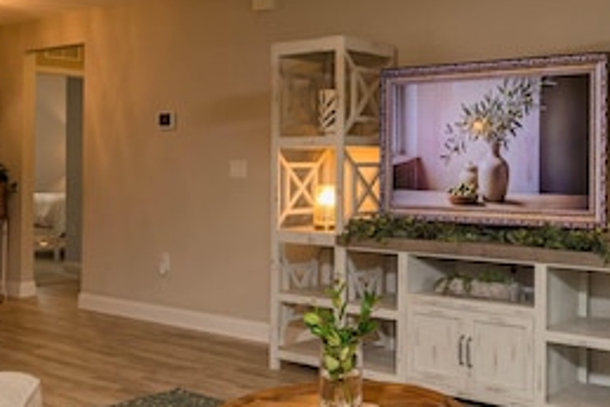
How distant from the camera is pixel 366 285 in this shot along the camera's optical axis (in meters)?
4.78

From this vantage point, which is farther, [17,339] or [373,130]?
[17,339]

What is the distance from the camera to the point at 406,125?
4.39m

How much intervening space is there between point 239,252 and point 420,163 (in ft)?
6.23

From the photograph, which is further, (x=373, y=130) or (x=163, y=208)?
(x=163, y=208)

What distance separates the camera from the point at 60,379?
15.8ft

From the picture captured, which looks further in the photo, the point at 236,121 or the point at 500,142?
the point at 236,121

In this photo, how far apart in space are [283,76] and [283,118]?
0.25m

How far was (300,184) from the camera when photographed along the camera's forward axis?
16.6ft

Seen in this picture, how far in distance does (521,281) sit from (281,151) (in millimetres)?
1630

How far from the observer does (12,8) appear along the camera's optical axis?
6976 millimetres

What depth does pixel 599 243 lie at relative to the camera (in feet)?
11.6

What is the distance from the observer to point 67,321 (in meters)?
6.55

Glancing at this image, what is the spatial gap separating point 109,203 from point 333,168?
2.51m

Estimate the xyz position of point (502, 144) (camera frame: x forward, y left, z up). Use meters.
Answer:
(4.00, -0.98, 0.29)

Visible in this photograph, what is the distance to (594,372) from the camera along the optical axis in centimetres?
401

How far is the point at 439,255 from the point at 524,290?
474 mm

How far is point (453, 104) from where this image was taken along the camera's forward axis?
13.7ft

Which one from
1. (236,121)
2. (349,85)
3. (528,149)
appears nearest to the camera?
(528,149)

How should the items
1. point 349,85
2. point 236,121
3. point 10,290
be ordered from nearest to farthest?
1. point 349,85
2. point 236,121
3. point 10,290

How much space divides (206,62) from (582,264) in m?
3.37

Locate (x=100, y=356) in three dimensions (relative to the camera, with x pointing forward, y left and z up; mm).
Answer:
(5358, 1232, -935)

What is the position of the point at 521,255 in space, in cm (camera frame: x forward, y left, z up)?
(380, -102, -24)
